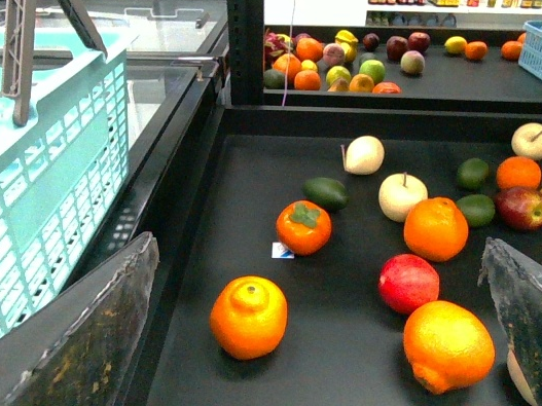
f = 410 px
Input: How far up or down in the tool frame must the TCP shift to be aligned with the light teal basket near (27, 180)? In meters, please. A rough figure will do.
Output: 0.08 meters down
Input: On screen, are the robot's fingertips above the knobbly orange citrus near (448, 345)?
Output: yes
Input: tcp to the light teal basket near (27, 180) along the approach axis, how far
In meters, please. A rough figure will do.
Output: 0.17 meters
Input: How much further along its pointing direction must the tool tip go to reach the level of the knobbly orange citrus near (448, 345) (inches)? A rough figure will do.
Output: 8 inches
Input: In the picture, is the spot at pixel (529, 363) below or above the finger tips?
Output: below
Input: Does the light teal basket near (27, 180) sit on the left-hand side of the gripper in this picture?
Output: yes
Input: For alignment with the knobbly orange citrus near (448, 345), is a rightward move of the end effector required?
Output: yes
